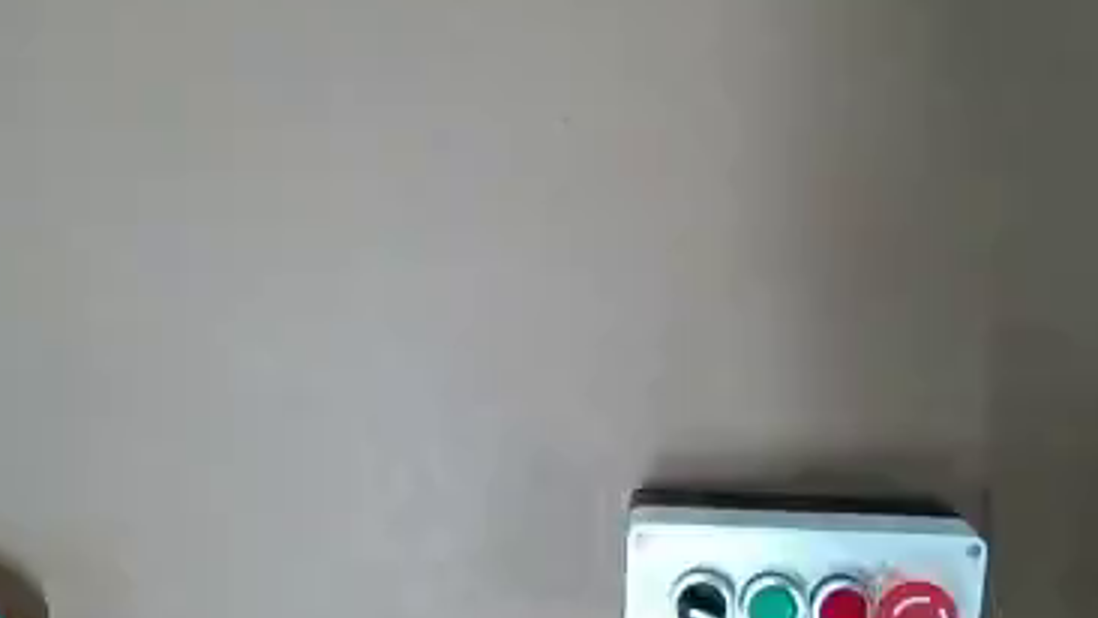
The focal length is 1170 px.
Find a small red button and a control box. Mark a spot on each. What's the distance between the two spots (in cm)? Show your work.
Small red button: at (913, 613), depth ≈ 54.0 cm
Control box: at (742, 583), depth ≈ 55.2 cm
Gap across the image ≈ 7.9 cm
Depth gap = 55.2 - 54.0 = 1.2 cm
Total distance = sqrt(gap across the image^2 + depth gap^2) = sqrt(7.9^2 + 1.2^2) = 8.0 cm
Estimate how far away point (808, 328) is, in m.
0.595
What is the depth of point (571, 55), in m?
0.570
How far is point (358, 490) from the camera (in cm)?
61.7
